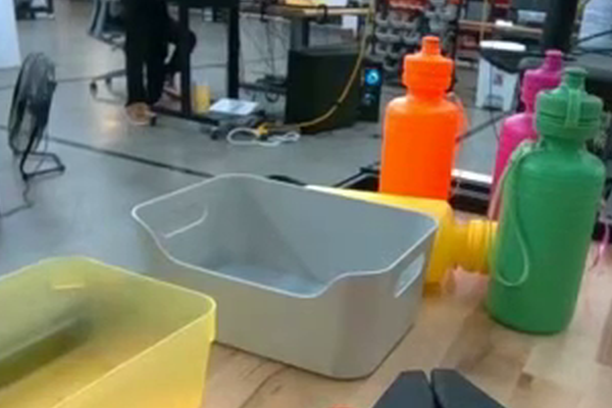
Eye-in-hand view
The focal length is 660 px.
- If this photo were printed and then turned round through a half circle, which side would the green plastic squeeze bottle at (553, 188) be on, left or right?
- Left.
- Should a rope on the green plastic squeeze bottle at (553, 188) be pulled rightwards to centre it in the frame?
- No.
